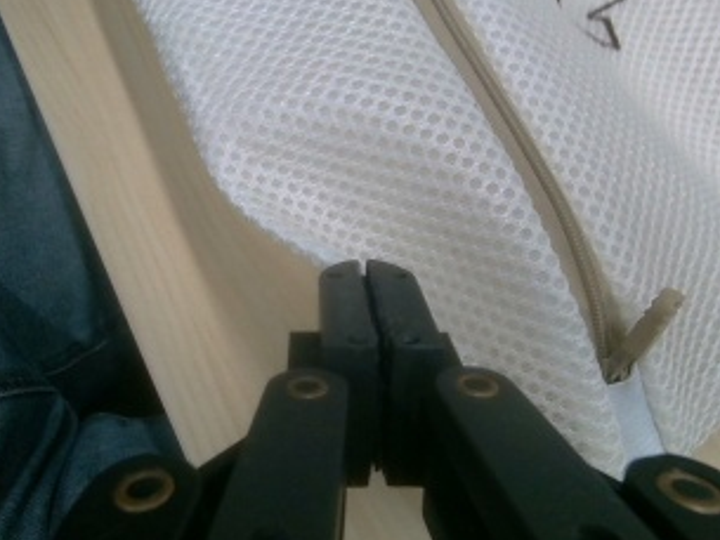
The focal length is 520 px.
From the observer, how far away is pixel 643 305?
148 millimetres

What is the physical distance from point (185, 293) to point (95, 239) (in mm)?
36

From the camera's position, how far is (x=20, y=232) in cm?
22.2

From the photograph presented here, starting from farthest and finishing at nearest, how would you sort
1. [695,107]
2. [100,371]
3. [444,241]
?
[100,371], [695,107], [444,241]

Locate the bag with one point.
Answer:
(383, 137)

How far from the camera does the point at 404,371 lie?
79 mm

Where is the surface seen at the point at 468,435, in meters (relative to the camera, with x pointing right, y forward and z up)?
(0.013, 0.062, -0.019)

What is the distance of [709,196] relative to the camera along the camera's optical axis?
0.568ft

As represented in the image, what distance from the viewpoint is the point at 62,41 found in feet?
0.606

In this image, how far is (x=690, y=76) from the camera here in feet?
0.631

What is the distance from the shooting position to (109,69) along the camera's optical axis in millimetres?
182

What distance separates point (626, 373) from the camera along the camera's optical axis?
0.463ft

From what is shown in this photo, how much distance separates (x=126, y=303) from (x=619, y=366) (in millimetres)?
142

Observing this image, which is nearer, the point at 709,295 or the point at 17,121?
the point at 709,295

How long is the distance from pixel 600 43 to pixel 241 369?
0.173 m

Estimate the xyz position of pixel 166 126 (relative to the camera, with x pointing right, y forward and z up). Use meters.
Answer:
(-0.069, 0.176, 0.051)

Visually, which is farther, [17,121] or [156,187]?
[17,121]

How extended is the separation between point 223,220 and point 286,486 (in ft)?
0.413
